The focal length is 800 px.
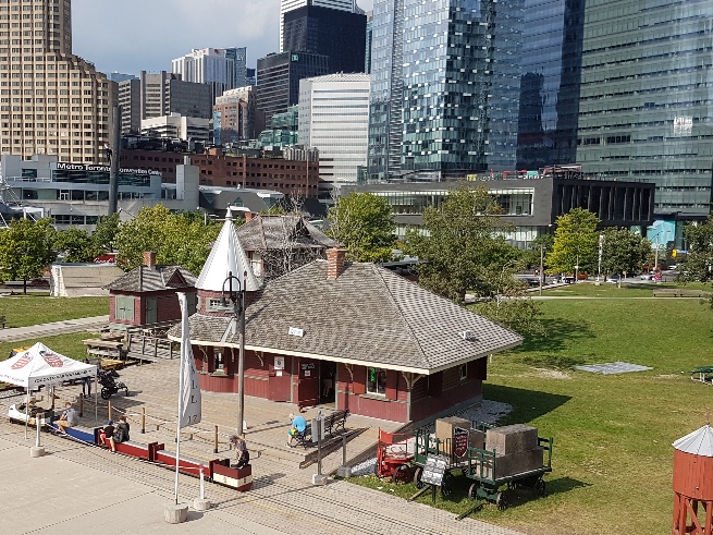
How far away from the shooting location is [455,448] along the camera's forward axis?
72.0ft

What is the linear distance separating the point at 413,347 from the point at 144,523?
1140 centimetres

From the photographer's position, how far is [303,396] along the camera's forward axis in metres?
30.2

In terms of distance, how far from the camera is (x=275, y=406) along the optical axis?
1187 inches

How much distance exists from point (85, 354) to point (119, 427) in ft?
55.1

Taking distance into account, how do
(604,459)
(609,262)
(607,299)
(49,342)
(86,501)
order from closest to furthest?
(86,501)
(604,459)
(49,342)
(607,299)
(609,262)

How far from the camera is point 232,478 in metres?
21.8

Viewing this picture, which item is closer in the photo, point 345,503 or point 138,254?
point 345,503

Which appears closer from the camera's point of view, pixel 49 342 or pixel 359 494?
pixel 359 494

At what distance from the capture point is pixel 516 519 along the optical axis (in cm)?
2070

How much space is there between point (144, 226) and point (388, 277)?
50.0 metres

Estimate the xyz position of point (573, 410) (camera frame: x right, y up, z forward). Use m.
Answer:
(8.59, -5.70, 32.43)

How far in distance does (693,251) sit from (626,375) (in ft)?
31.2

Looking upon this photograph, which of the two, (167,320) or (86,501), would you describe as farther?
(167,320)

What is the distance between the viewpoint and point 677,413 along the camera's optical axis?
32614 millimetres

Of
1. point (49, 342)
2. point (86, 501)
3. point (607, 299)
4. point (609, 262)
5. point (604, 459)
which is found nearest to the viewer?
point (86, 501)

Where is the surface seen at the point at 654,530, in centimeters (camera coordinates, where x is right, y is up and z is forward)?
(735, -651, 2027)

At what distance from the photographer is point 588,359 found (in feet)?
146

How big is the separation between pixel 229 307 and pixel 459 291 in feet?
46.4

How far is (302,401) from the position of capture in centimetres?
3017

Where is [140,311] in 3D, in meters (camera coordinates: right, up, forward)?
(-12.17, -2.47, 44.01)

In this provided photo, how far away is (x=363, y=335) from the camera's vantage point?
1120 inches

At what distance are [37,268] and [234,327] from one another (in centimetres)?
4198
